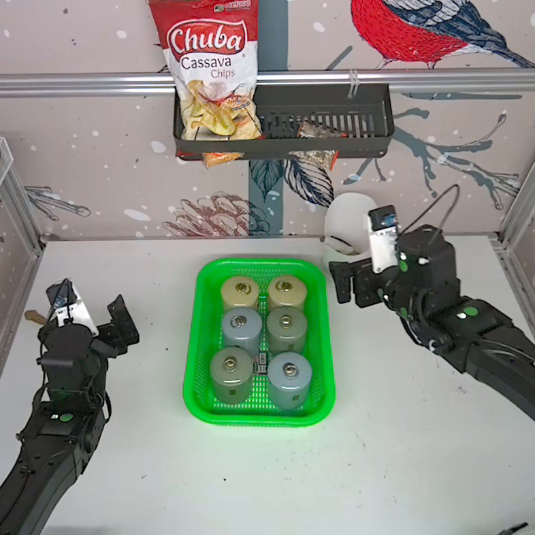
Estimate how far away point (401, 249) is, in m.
0.614
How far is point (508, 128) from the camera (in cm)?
107.8
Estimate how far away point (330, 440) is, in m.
0.902
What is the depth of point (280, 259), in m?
1.062
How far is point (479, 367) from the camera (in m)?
0.553
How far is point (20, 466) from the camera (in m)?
0.541
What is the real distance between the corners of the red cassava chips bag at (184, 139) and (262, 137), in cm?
14.1
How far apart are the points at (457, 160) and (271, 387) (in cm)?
69.0
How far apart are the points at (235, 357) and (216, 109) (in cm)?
44.4
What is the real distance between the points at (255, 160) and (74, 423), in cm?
73.2
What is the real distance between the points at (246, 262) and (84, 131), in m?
0.447
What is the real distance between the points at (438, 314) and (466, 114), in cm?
62.3
